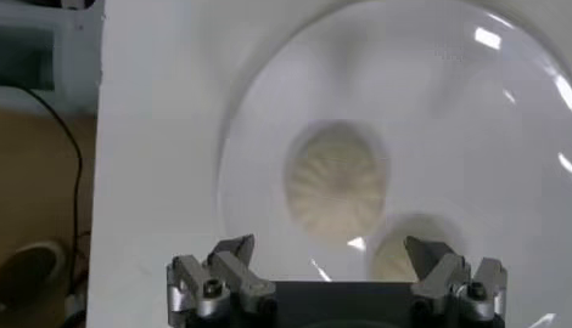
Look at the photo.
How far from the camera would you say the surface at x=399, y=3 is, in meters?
0.305 meters.
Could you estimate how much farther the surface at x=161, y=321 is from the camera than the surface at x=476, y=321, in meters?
0.204 meters.
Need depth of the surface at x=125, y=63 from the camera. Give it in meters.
0.330 meters.
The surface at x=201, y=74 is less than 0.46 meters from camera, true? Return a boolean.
True
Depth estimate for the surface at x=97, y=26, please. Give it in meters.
0.819 meters.
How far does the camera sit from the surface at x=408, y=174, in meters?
0.332 meters.
